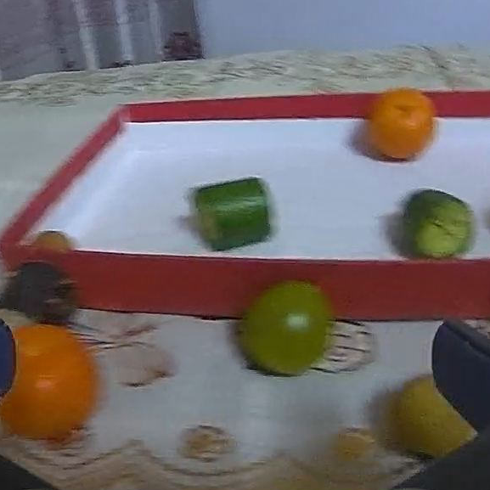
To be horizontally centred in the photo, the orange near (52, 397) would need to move right.
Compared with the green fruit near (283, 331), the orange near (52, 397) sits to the left in the photo.
